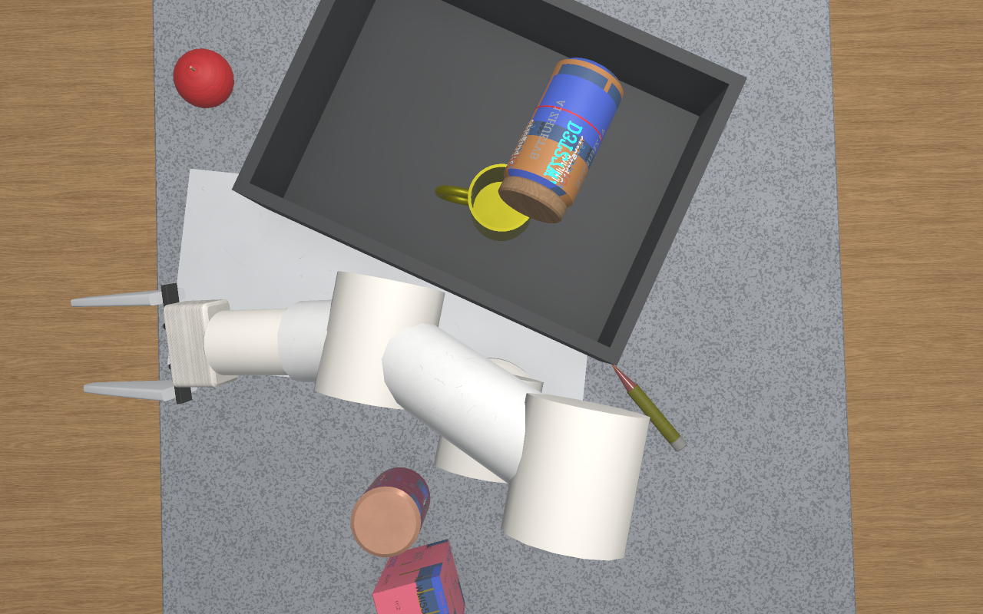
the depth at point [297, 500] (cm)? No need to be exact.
90
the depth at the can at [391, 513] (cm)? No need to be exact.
78
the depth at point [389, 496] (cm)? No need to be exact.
78
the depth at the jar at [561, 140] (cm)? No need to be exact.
76
